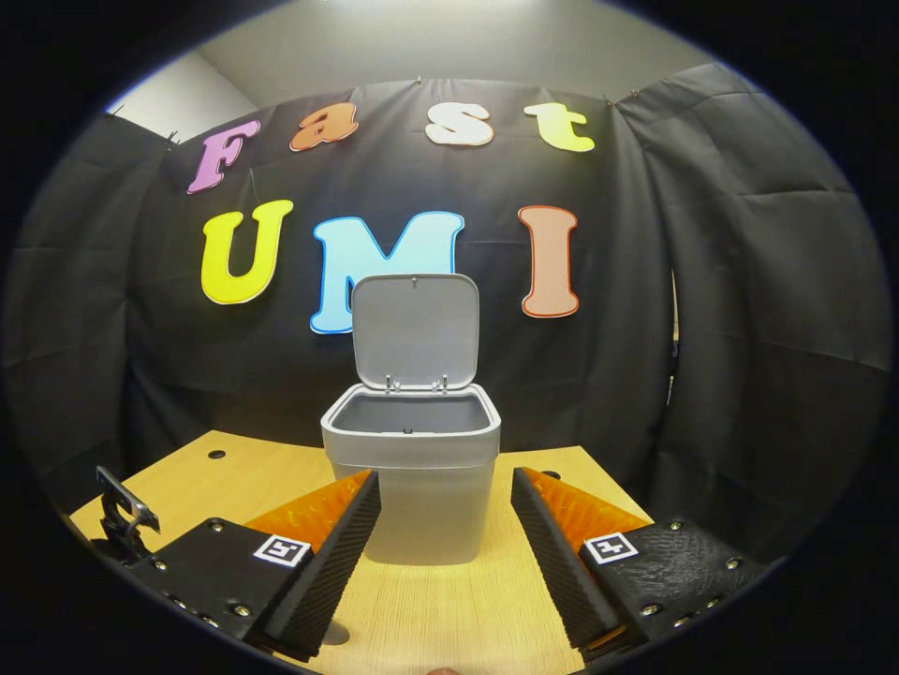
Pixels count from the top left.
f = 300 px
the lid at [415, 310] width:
18.7 centimeters.
